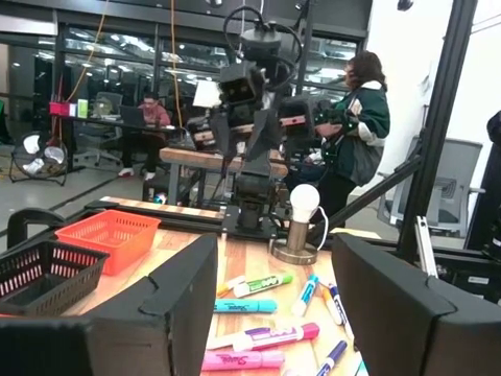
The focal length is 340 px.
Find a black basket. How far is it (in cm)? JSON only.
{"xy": [32, 282], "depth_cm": 47.7}
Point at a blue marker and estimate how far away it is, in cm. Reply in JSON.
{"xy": [334, 356], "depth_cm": 40.0}
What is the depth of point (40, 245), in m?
0.493
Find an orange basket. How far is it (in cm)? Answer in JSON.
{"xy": [116, 233], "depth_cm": 66.0}
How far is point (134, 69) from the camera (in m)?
4.242
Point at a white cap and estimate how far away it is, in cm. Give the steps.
Pixel: (304, 198)
Edge pixels: (304, 184), (304, 222)
Span in the image = 222 - 184 = 38 px
Real span ~ 7.9 cm
Distance = focal length * real span / span in the image = 340 * 7.9 / 38 = 70.7 cm
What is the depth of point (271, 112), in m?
0.478
